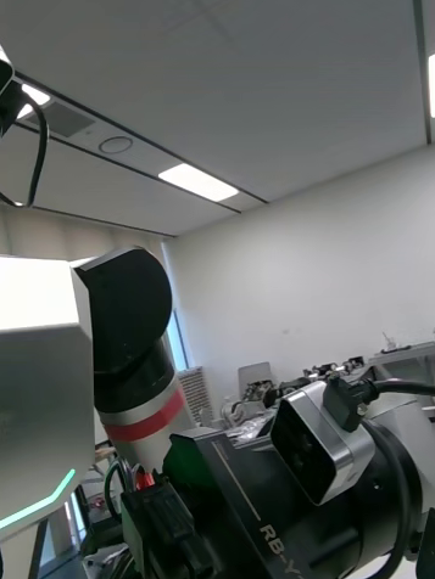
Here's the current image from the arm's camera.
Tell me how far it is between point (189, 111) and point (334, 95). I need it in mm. roughly 1085 mm
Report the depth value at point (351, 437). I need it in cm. roughly 20.1 cm
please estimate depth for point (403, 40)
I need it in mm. roughly 3008 mm
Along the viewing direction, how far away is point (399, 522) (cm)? roughly 26.9 cm
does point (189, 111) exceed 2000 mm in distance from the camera yes
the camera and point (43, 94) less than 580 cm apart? yes
